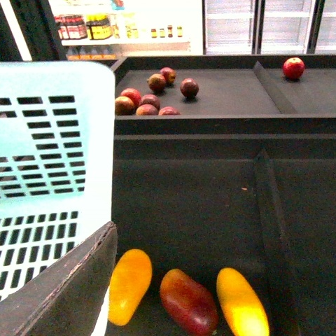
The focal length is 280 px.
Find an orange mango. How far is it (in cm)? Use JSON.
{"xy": [130, 286], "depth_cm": 43.1}
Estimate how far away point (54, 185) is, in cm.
37.8
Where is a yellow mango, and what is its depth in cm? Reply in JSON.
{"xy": [242, 304], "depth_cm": 42.0}
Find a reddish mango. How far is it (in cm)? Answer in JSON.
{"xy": [188, 303], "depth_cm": 42.1}
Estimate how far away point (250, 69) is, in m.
1.49
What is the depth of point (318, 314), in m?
0.45
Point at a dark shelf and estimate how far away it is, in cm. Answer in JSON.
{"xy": [195, 203], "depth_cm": 67.0}
